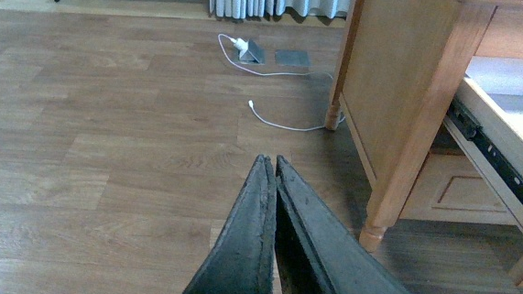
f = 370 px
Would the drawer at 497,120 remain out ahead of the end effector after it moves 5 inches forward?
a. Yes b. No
a

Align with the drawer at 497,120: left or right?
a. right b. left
a

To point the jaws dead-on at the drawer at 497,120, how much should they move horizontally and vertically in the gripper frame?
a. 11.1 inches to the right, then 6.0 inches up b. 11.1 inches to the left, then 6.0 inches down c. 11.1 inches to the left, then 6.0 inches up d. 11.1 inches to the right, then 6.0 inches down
d

